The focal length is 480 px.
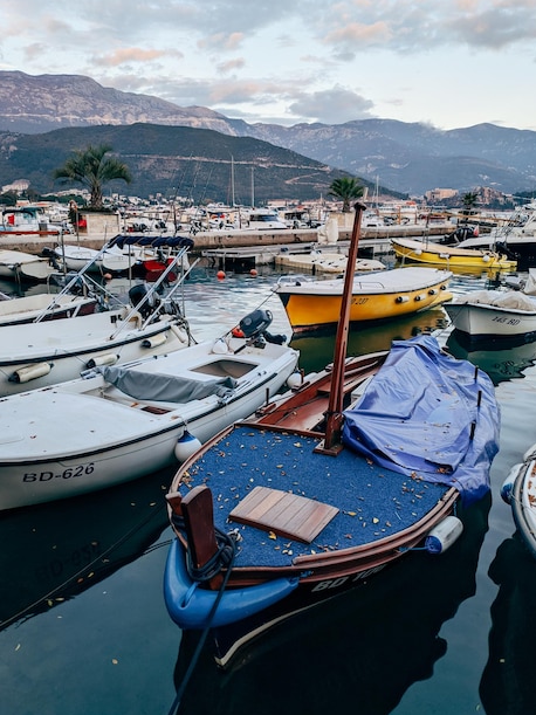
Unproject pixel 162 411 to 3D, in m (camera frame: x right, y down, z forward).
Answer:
(-2.06, 1.05, 9.28)

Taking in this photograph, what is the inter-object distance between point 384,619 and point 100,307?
13.6 meters

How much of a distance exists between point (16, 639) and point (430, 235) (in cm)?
5974

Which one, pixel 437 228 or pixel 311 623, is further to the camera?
pixel 437 228

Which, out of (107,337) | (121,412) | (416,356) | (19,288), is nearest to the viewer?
(121,412)

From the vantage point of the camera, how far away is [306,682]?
4725 mm

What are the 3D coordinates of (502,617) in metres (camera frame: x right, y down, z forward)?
(2.80, 3.10, 5.73)

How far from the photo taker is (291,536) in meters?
5.01

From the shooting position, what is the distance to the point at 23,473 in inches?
262

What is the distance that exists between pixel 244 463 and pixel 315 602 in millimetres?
2081

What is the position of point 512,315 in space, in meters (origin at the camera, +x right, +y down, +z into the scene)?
(8.78, -1.52, 17.25)

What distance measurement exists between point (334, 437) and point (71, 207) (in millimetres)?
39599

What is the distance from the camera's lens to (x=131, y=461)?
25.1 feet

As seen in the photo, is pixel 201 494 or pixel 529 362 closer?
pixel 201 494

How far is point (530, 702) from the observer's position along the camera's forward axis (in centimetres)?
465

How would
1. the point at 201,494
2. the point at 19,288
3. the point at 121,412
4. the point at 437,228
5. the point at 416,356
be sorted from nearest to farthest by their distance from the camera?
the point at 201,494 → the point at 121,412 → the point at 416,356 → the point at 19,288 → the point at 437,228

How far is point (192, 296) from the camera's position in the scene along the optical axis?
26.1 m

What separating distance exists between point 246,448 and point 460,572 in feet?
11.0

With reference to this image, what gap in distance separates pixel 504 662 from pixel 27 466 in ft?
20.5

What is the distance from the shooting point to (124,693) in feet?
15.3

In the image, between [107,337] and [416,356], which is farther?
[107,337]

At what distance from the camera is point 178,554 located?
494 cm

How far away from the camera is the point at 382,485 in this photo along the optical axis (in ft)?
20.1
